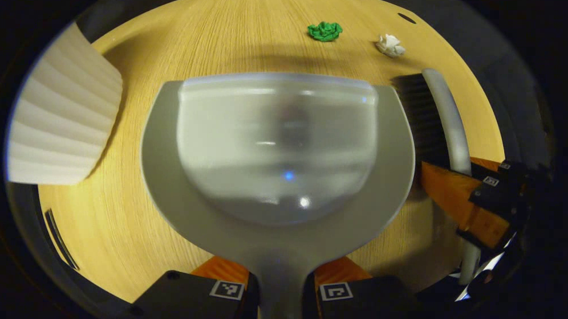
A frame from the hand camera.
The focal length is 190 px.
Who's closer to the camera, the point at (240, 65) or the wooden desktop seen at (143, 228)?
wooden desktop seen at (143, 228)
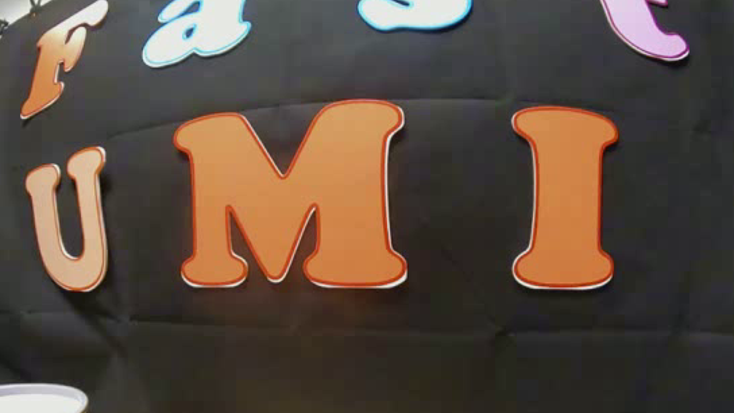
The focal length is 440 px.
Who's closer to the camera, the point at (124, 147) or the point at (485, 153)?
point at (485, 153)
